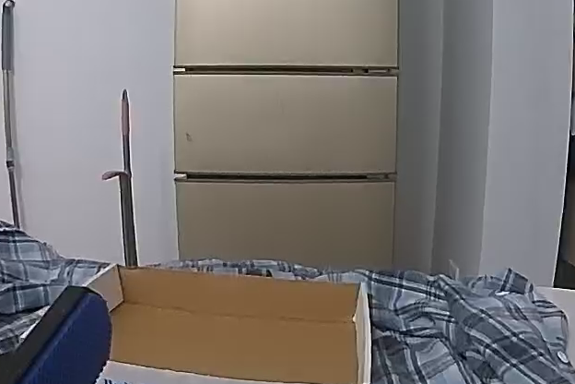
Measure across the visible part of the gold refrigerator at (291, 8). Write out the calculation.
Actual size ≈ 51.4 cm
Opposite edges: (177, 6), (397, 11)
Size in the image = sqrt((397 - 177)^2 + (11 - 6)^2) = 220 px
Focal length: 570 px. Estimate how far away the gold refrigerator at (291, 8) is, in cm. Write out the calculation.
Depth = focal length * actual size / size in the image = 570 * 51.4 / 220 = 133.2 cm
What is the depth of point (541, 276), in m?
1.499
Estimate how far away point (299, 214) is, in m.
1.326
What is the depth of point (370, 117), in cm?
132.2
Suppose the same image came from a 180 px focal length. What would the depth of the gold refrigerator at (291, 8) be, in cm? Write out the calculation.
Depth = focal length * actual size / size in the image = 180 * 51.4 / 220 = 42.1 cm
